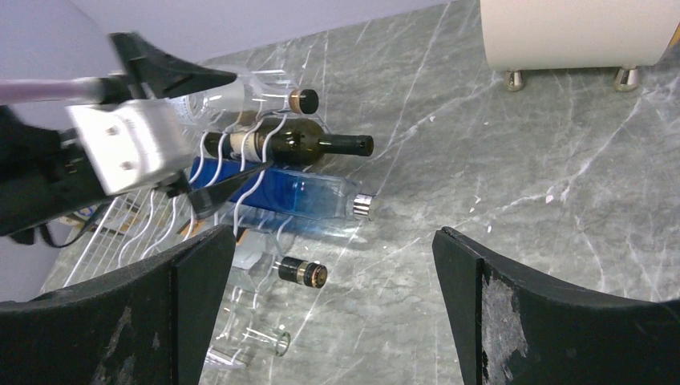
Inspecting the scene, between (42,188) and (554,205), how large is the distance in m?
0.467

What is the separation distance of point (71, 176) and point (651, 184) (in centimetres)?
52.7

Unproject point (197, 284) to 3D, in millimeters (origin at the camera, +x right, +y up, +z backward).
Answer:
(-49, -31, -115)

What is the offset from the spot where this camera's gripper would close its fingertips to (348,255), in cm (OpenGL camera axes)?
(0.8, -6.8, -31.7)

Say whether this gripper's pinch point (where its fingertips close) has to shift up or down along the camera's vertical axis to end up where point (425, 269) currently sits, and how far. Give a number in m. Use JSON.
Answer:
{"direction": "down", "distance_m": 0.076}

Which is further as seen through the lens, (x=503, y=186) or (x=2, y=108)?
(x=503, y=186)

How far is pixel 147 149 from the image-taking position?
18.8 cm

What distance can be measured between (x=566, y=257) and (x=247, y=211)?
1.445ft

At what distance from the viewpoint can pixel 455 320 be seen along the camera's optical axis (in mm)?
121

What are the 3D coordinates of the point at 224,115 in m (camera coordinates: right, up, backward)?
(-0.163, 0.100, -0.462)

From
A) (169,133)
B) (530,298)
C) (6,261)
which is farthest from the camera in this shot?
(6,261)

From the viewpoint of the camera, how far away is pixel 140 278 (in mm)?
87

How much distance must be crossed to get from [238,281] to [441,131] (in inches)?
13.76

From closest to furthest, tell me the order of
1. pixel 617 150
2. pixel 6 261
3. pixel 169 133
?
pixel 169 133, pixel 617 150, pixel 6 261

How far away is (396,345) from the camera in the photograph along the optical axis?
0.392m

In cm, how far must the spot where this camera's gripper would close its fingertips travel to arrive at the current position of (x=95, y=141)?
14.6

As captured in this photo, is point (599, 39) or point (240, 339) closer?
point (599, 39)

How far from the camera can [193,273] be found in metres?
0.111

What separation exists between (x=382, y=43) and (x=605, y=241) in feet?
1.532

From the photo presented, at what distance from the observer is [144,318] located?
8.5cm

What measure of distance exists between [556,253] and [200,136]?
21.23 inches

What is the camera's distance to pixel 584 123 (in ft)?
1.385

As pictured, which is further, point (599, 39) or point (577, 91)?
point (577, 91)

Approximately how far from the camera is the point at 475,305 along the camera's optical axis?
4.06 inches

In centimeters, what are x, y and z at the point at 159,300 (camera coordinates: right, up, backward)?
(-4.9, -2.9, -9.2)

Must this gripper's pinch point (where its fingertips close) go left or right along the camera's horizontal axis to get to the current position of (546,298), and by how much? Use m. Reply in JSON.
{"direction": "right", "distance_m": 0.046}

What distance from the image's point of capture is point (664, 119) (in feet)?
1.279
